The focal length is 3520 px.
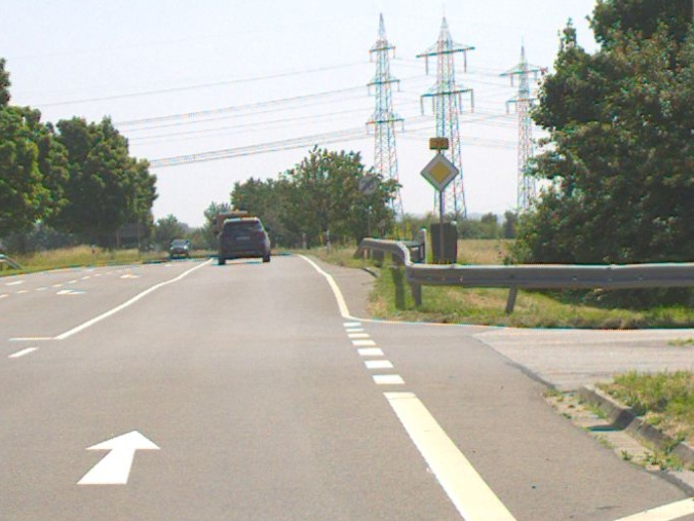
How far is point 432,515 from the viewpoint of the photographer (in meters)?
17.9

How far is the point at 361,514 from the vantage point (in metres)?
18.0

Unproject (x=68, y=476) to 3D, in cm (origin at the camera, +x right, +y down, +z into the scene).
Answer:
(-164, 126, 2070)

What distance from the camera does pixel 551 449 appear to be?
2264cm

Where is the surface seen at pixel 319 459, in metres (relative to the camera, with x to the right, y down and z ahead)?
(-0.17, 1.22, 21.79)

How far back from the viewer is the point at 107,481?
19925mm

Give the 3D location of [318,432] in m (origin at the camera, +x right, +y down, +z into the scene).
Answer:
(-0.20, 1.20, 24.67)

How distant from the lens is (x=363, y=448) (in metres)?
22.8

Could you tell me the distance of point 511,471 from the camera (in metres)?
20.7

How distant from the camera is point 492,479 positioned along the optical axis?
66.0 feet

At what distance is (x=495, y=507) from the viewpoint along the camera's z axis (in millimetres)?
18322

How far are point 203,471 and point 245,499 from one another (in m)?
1.92

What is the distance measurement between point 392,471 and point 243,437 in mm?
3409

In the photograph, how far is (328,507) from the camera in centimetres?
1834
